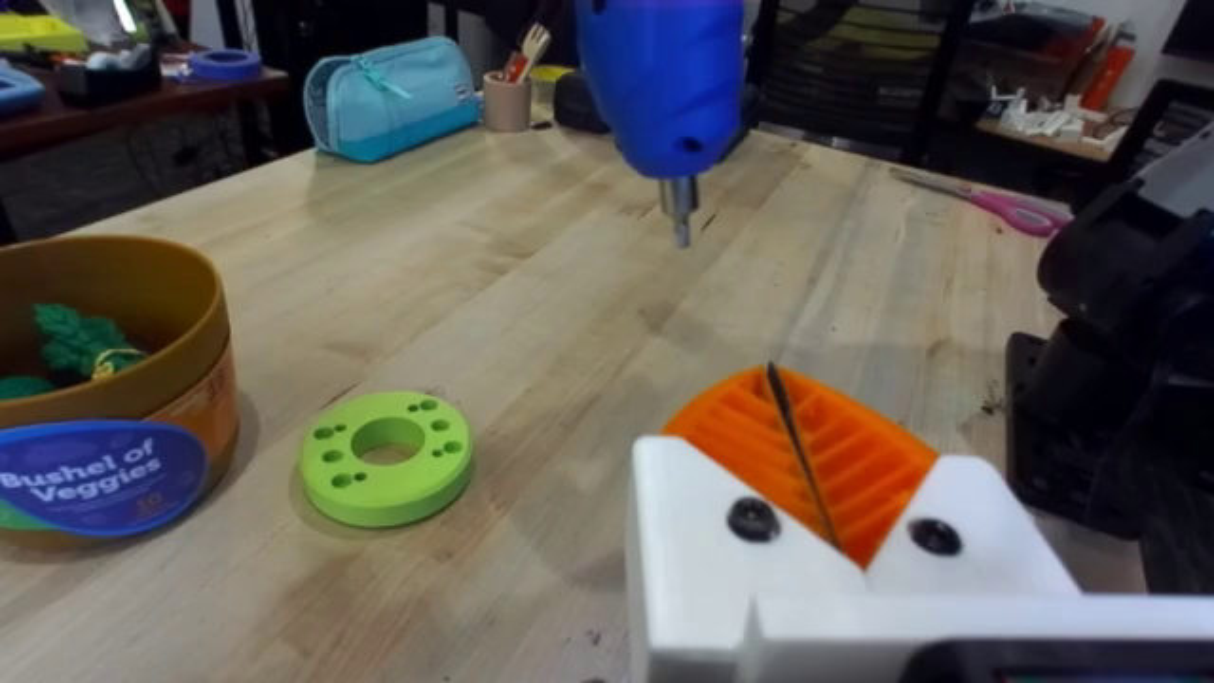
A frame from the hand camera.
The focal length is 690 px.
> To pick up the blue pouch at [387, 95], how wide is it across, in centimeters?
Somewhere near 11.0 cm.
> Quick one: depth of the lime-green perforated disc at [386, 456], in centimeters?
About 37.2 cm from the camera.
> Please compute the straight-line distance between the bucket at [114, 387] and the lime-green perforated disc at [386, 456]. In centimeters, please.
Around 13.0 cm, point to point.
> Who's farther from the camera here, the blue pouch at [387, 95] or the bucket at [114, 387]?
The more distant is the blue pouch.
